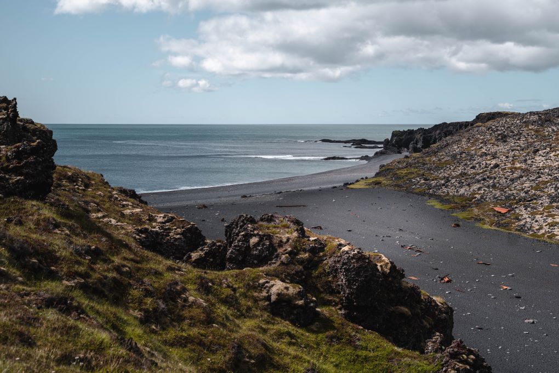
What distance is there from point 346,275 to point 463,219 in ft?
129

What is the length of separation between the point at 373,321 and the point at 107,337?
11.8 meters

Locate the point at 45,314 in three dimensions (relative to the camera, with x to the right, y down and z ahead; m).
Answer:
(-6.11, 3.32, 10.62)

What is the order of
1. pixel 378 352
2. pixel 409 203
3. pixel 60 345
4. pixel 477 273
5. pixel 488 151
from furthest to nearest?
pixel 488 151, pixel 409 203, pixel 477 273, pixel 378 352, pixel 60 345

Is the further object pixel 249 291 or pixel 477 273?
pixel 477 273

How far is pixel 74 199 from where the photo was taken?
22094 mm

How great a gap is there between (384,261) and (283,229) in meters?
5.93

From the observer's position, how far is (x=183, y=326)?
46.6 ft

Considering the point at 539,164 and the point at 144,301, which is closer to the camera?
the point at 144,301

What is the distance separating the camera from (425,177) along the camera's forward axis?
76500 mm

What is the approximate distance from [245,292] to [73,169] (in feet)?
59.2

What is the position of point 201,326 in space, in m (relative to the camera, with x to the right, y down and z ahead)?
(-2.75, 4.97, 14.46)

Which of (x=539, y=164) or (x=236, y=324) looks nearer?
(x=236, y=324)

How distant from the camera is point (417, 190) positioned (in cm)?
7081

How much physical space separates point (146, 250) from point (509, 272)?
28.8 metres

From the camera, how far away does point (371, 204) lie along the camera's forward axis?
198ft

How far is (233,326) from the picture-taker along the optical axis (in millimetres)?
15266

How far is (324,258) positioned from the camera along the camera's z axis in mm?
20828

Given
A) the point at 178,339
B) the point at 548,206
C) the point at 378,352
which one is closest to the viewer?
the point at 178,339

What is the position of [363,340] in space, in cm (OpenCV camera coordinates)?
(342, 631, 1667)

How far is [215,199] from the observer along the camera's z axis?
6569cm

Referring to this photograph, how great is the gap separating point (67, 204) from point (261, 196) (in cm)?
4846

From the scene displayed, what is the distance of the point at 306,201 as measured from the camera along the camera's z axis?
2453 inches
